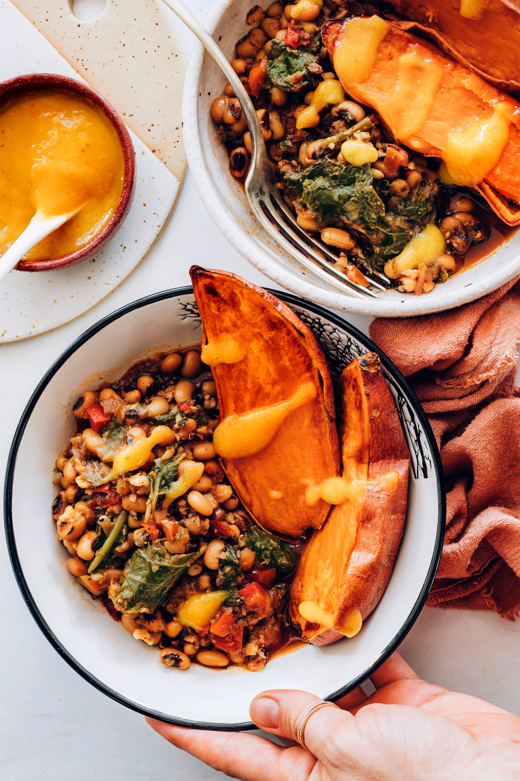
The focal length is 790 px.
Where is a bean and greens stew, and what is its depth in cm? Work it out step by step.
Pixel: (169, 520)
Edges: (113, 384), (225, 665)
Apparent size = √((225 − 113)² + (665 − 384)²) = 302 px
Physical size ≈ 13.5 cm
Distance = focal length × physical size ÷ apparent size = 790 × 13.5 ÷ 302 = 35.3 cm
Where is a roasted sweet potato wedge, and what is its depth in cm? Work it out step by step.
Pixel: (360, 519)
Edges: (327, 643), (377, 355)
Apparent size = √((377 − 327)² + (643 − 355)²) = 292 px
Physical size ≈ 12.3 cm
Distance = focal length × physical size ÷ apparent size = 790 × 12.3 ÷ 292 = 33.3 cm
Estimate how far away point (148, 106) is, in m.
0.390
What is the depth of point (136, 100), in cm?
39.0
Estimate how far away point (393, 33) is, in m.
0.326
